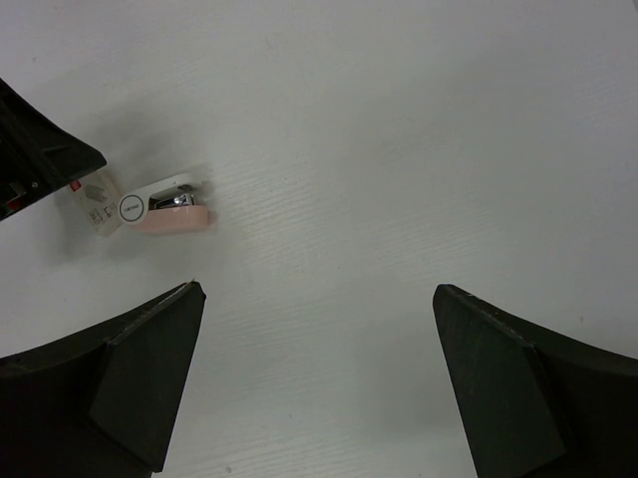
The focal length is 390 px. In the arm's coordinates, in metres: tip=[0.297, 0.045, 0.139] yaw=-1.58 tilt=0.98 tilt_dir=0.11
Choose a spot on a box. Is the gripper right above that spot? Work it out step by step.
Box: at (95, 211)
Spot straight below the gripper: (352, 288)
Error right in the image ≈ -0.208 m
Error up in the image ≈ 0.063 m
Image right, in the arm's axes = (cos(yaw), sin(yaw)) = (cos(-1.58), sin(-1.58)) = (-0.009, -1.000)
Image up, in the arm's axes = (-sin(yaw), cos(yaw)) = (1.000, -0.009)
Move = error right × image right + error up × image up = -0.208 × (-0.009, -1.000) + 0.063 × (1.000, -0.009) = (0.065, 0.207) m
Target = tip + move = (0.297, 0.045) + (0.065, 0.207) = (0.362, 0.252) m
Length of the move = √(0.065² + 0.207²) = 0.217 m
Lined up (within 0.02 m)? 0.217 ≥ 0.02, so no
